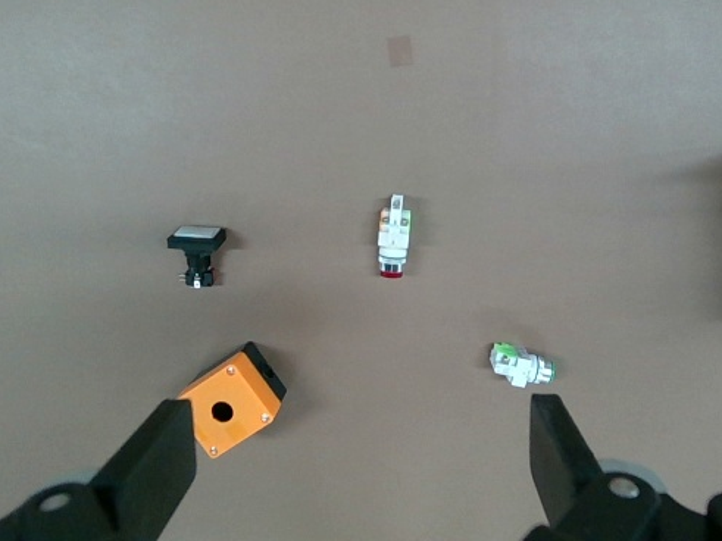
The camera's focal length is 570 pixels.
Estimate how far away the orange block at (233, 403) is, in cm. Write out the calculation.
True size ≈ 7.6 cm
Opposite edges: (210, 371), (255, 433)
Size in the image = √((255 − 210)² + (433 − 371)²) = 77 px
Distance from the camera = focal length × true size ÷ size in the image = 570 × 7.6 ÷ 77 = 56.3 cm
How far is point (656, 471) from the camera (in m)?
0.621
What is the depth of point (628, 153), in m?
0.580
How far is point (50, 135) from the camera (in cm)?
59.2
